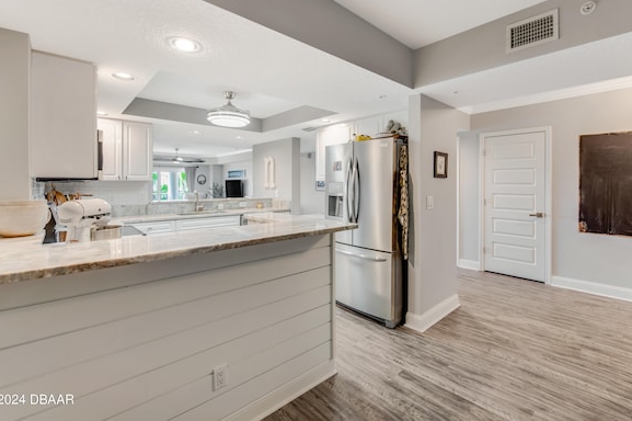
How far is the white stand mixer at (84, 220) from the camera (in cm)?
146.8
